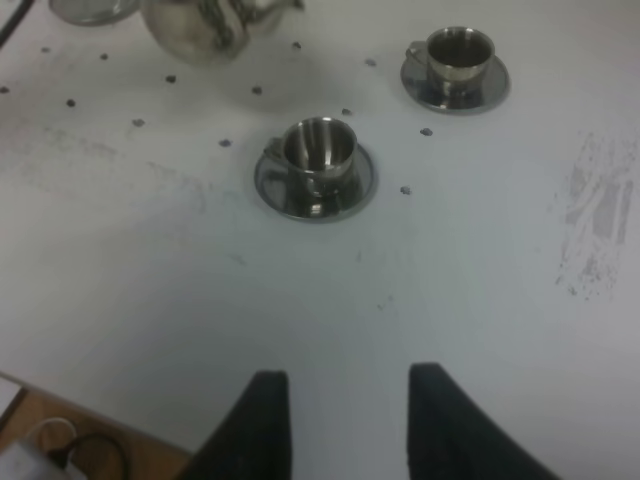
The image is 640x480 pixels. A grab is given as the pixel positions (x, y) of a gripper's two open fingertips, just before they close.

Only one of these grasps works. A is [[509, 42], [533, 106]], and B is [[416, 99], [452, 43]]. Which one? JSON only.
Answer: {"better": "B", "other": "misses"}

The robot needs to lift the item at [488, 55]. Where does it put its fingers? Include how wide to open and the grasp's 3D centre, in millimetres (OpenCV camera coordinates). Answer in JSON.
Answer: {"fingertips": [[402, 54], [496, 79]], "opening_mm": 87, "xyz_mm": [117, -159, 541]}

